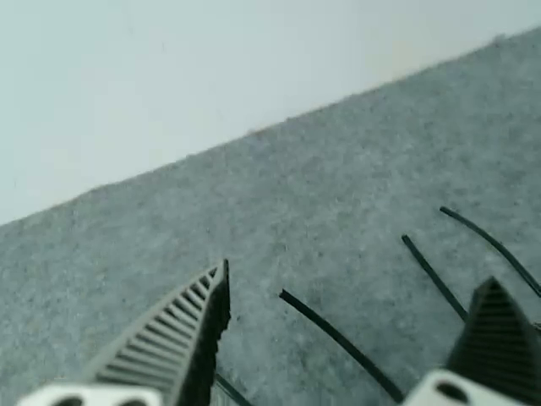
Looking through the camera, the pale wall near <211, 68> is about 39 cm away.
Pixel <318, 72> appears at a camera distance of 42 cm.
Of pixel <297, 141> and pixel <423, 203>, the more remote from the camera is pixel <297, 141>.
